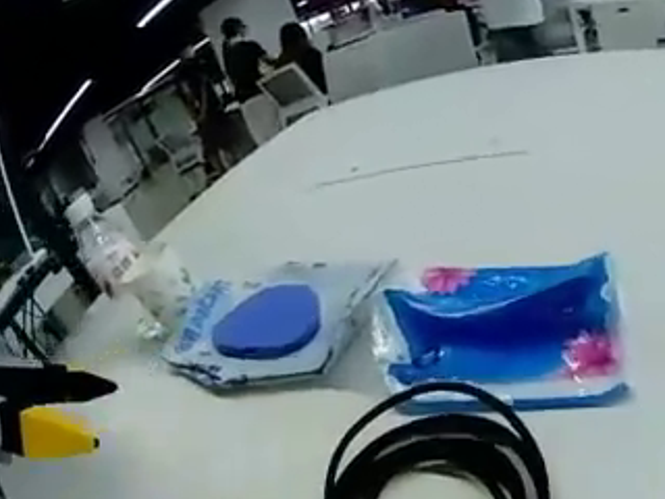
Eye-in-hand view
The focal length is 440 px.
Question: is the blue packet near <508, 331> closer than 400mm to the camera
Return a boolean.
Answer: true

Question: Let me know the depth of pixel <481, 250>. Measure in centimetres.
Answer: It's 31.9cm away.

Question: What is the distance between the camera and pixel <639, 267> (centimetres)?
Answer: Estimated at 22.9cm.

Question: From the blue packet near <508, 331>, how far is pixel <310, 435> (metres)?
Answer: approx 0.130m

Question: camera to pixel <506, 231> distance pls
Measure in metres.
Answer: It's 0.326m away.

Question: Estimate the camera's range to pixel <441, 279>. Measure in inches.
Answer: 11.5in, roughly.

